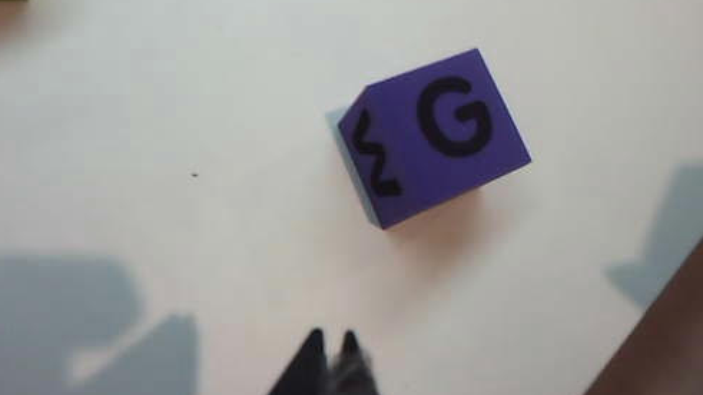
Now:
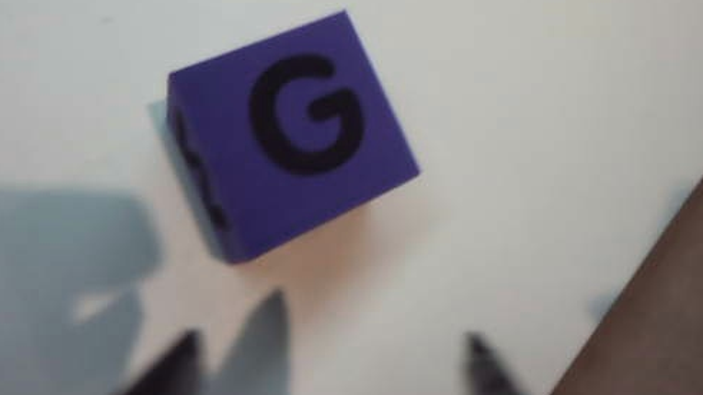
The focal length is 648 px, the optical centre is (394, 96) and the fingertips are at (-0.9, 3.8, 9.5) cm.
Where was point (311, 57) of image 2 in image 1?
[456, 79]
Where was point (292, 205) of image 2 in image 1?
[446, 177]
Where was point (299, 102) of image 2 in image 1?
[448, 108]
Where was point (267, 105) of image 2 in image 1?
[428, 109]
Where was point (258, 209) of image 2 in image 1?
[423, 178]
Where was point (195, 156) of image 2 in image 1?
[369, 146]
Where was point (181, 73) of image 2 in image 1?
[375, 86]
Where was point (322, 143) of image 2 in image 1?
[464, 137]
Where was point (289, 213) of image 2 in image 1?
[444, 182]
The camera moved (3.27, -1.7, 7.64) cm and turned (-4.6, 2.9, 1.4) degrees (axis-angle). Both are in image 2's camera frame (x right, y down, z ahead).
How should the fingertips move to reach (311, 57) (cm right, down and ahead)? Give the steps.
Match in image 1: (456, 79)
Lens distortion: small
With the camera's turn undone = (456, 79) rotated by (4.6, -2.9, -1.4) degrees = (422, 26)
Parallax in x = 422 - 311 = 111 px
Pixels from centre = 422 - 394 = 28 px
Depth = (focal length * move right - pixels from centre * move ahead) / parallax = (648 * 3.27 - 28 * 7.64) / 111 = (2118.96 - 213.92) / 111 = 1905.04 / 111 = 17.2 cm
Right of the camera = (x - centre x) * depth / focal length = (311 - 394) * 17.2 / 648 = -2.2 cm
Down from the camera = (y - centre y) * depth / focal length = (57 - 96) * 17.2 / 648 = -1.0 cm
Offset = (right, down, depth) - fingertips = (-2.2, -1.0, 17.2) - (-0.9, 3.8, 9.5) = (-1.3, -4.8, 7.7) cm
Would the fingertips close on that exact spot? no
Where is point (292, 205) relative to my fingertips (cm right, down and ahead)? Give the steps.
Match in image 1: (446, 177)
Lens distortion: small
With the camera's turn undone = (446, 177) rotated by (4.6, -2.9, -1.4) degrees = (414, 124)
Parallax in x = 414 - 292 = 122 px
Pixels from centre = 414 - 394 = 20 px
Depth = (focal length * move right - pixels from centre * move ahead) / parallax = (648 * 3.27 - 20 * 7.64) / 122 = (2118.96 - 152.8) / 122 = 1966.16 / 122 = 16.1 cm
Right of the camera = (x - centre x) * depth / focal length = (292 - 394) * 16.1 / 648 = -2.5 cm
Down from the camera = (y - centre y) * depth / focal length = (205 - 96) * 16.1 / 648 = 2.7 cm
Offset = (right, down, depth) - fingertips = (-2.5, 2.7, 16.1) - (-0.9, 3.8, 9.5) = (-1.6, -1.1, 6.6) cm
Would the fingertips close on that exact spot? no
